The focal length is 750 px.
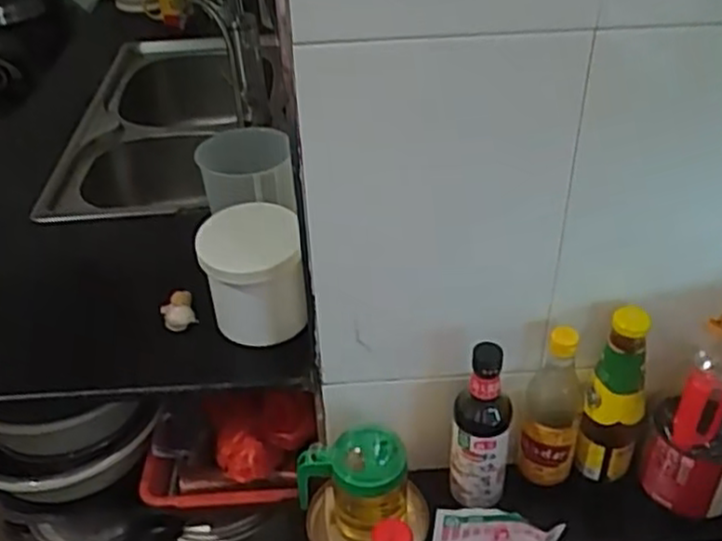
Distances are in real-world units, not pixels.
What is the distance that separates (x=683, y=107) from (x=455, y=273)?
1.523ft

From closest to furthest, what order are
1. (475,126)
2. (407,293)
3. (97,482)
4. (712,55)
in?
1. (712,55)
2. (475,126)
3. (97,482)
4. (407,293)

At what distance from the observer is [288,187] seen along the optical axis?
3.170 ft

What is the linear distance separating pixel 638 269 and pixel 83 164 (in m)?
0.99

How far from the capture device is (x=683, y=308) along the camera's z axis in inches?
34.08

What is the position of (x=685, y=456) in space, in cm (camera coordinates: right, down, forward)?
(36.3, 20.9, 83.5)

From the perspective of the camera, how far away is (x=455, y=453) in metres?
0.86

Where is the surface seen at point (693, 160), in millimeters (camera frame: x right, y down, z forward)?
(388, -128, 866)

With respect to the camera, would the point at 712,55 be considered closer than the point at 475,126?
Yes

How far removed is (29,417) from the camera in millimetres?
986

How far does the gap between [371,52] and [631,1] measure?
313mm

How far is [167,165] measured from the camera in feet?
4.81

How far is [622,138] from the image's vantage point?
2.836ft

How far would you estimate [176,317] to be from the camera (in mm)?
989

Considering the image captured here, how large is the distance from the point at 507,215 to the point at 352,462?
0.40 meters

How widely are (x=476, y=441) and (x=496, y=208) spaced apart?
33.0 cm

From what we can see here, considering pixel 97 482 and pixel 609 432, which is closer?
pixel 609 432

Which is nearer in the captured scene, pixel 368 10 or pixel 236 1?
pixel 368 10

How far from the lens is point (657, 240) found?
0.98 metres

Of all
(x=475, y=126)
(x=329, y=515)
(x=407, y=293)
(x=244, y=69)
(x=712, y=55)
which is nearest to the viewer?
(x=712, y=55)

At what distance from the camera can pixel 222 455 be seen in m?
1.00

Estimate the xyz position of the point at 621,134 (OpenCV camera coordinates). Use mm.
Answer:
(301, -158, 860)

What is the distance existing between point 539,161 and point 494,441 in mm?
333
